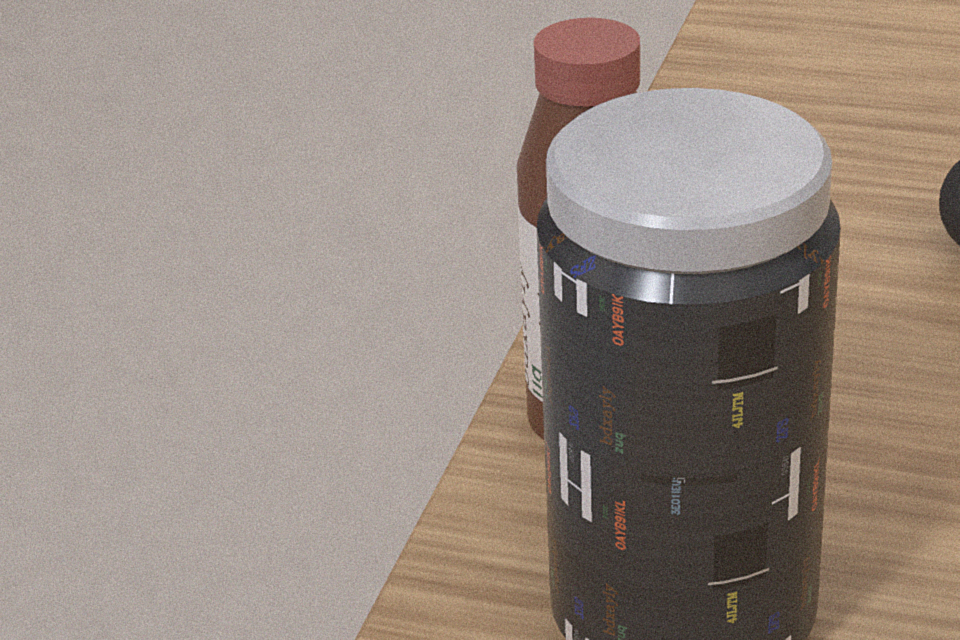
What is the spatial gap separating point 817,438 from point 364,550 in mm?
1315

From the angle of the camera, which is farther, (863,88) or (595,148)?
(863,88)

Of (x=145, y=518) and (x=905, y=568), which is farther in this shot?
(x=145, y=518)

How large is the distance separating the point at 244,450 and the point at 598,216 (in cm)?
149.3

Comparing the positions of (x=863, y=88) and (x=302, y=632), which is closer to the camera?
(x=863, y=88)

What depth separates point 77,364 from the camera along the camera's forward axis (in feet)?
6.755

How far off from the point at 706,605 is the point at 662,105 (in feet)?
0.415

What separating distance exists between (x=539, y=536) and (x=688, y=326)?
0.144 metres

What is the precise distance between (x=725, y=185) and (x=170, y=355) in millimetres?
1647

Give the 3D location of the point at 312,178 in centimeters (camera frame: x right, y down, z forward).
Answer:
(-19.7, -16.6, 236.0)

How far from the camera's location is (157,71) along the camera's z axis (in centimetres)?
261.6

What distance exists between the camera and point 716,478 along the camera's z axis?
486 millimetres

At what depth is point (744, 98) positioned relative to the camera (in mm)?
498

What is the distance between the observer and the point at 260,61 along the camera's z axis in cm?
262.7

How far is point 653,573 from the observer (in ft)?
1.656

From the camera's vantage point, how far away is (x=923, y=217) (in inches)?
28.64

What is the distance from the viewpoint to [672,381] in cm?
47.1

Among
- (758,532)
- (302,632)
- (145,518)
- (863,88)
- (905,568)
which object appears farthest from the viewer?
(145,518)

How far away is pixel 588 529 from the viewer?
0.509 metres

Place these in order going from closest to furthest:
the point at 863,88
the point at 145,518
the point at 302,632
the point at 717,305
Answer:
the point at 717,305, the point at 863,88, the point at 302,632, the point at 145,518

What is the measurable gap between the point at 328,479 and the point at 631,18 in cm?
103.3

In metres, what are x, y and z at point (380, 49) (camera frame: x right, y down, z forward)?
(-0.131, -0.355, 2.639)

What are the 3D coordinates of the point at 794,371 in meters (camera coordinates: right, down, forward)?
(0.075, 0.012, 0.479)
